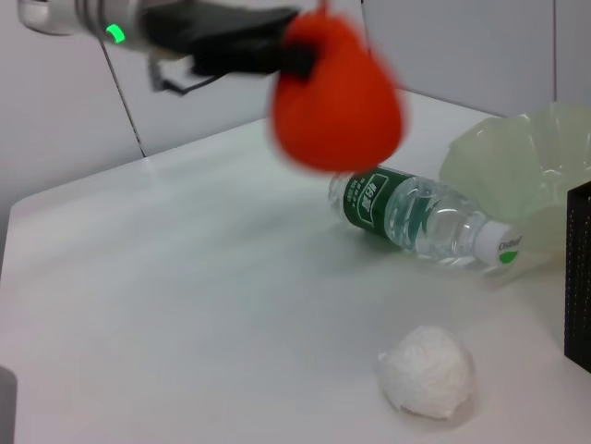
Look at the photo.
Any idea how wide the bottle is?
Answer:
5.8 centimeters.
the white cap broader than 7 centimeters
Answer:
No.
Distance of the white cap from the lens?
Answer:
38.9 centimeters.
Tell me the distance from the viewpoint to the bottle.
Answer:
43.8 centimeters.
